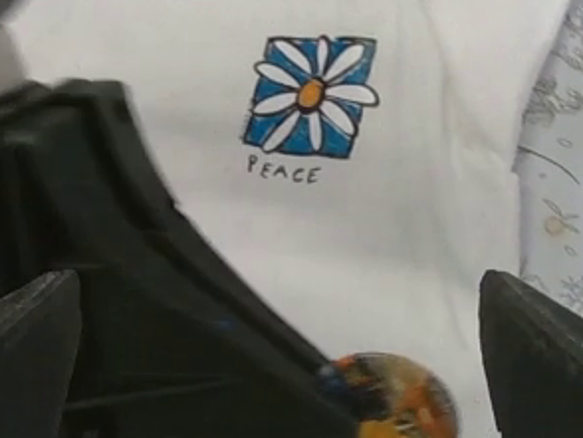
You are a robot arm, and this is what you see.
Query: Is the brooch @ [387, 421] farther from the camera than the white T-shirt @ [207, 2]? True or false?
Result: False.
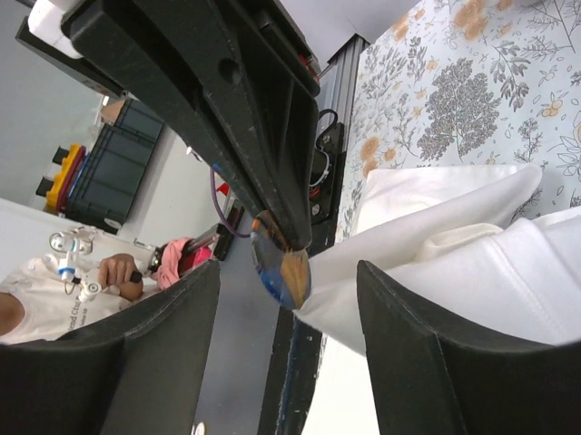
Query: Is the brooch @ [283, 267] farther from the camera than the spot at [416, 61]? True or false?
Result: False.
